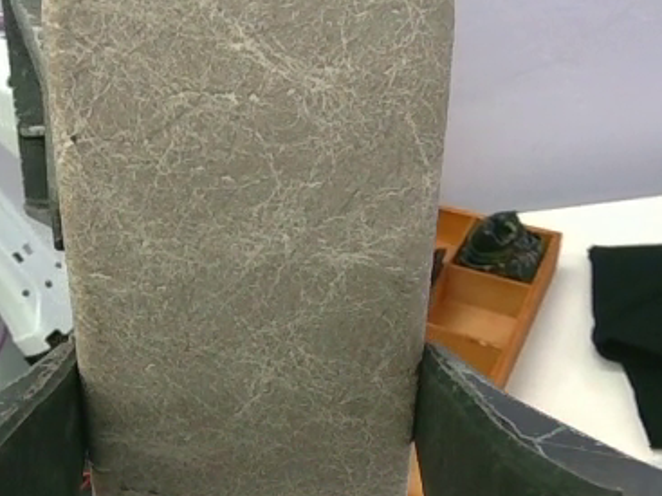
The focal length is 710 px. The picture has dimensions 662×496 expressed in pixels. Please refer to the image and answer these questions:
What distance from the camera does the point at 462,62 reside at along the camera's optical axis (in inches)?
30.43

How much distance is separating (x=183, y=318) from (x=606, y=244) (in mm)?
734

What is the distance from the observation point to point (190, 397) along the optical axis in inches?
4.98

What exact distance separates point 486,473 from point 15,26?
6.46 inches

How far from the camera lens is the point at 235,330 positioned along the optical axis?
0.124 metres

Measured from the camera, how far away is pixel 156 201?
4.44 inches

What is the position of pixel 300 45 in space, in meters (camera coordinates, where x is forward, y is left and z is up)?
(0.109, 0.005, 0.031)

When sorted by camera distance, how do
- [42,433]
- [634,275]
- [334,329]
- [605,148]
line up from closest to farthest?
[42,433] → [334,329] → [634,275] → [605,148]

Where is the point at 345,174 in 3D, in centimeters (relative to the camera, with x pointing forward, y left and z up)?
(11.7, -0.2, 1.2)

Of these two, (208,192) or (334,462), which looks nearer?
(208,192)

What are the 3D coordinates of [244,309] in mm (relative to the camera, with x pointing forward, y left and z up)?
(123, 15, -11)

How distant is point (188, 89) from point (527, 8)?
2.331 ft

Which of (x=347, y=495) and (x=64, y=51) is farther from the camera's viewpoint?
(x=347, y=495)

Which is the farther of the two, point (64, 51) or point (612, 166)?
point (612, 166)

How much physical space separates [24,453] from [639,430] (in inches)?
23.50

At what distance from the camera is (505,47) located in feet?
2.526

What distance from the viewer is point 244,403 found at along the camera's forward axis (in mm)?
129

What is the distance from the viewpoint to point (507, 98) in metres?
0.808

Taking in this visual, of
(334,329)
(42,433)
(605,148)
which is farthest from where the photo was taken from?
(605,148)

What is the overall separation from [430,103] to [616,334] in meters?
0.587

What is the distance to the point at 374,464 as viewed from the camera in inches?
5.44

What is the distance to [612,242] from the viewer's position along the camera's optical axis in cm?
78.5

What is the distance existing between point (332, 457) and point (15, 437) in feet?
0.212
